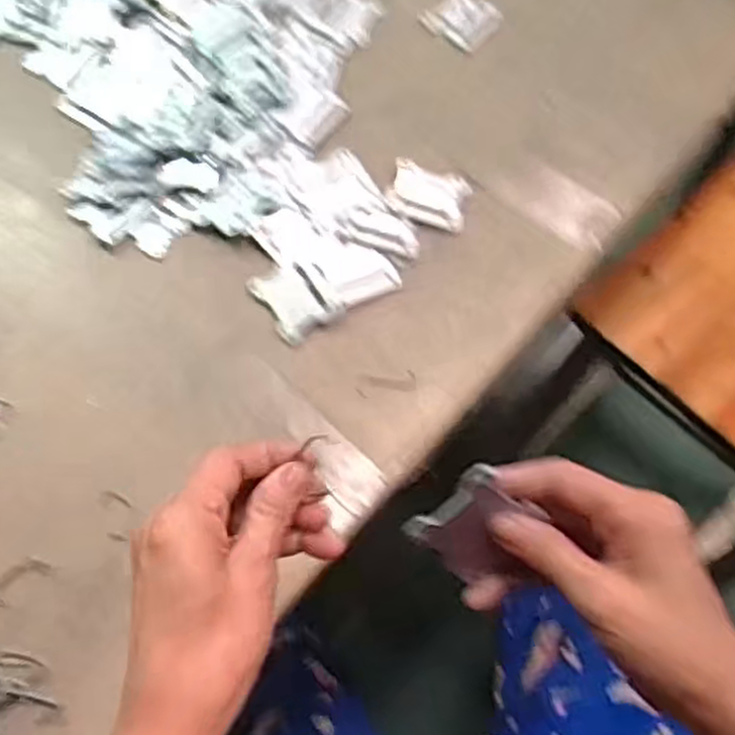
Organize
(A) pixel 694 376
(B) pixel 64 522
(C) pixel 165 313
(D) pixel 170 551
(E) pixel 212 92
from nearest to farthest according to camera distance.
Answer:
1. (D) pixel 170 551
2. (B) pixel 64 522
3. (C) pixel 165 313
4. (E) pixel 212 92
5. (A) pixel 694 376

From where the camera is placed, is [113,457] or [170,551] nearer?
[170,551]

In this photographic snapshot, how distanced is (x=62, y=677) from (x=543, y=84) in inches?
20.50

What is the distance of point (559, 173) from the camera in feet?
1.839

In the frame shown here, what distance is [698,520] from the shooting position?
1.159 meters

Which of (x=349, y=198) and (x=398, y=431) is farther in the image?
(x=349, y=198)

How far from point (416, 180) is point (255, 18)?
7.72 inches

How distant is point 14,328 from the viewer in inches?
19.92

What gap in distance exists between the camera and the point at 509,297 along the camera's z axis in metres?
0.521

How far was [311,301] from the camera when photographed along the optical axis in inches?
19.85

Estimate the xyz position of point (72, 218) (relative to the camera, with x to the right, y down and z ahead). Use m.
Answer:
(-0.210, -0.106, 0.539)

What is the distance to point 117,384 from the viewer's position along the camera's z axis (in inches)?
19.29

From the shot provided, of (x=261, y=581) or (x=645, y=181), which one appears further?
(x=645, y=181)

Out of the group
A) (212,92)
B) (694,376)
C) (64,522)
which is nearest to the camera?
(64,522)

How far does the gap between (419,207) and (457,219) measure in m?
0.028

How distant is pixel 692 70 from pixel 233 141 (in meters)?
0.344

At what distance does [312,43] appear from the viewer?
1.975ft

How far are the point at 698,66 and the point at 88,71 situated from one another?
464 mm

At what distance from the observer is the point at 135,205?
1.763 feet

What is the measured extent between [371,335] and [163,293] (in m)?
0.143

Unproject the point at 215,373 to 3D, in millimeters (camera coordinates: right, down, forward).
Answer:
(-97, 3, 494)

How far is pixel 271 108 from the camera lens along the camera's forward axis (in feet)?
1.871

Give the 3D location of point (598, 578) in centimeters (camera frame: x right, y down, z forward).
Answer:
(9.3, 8.5, 32.4)
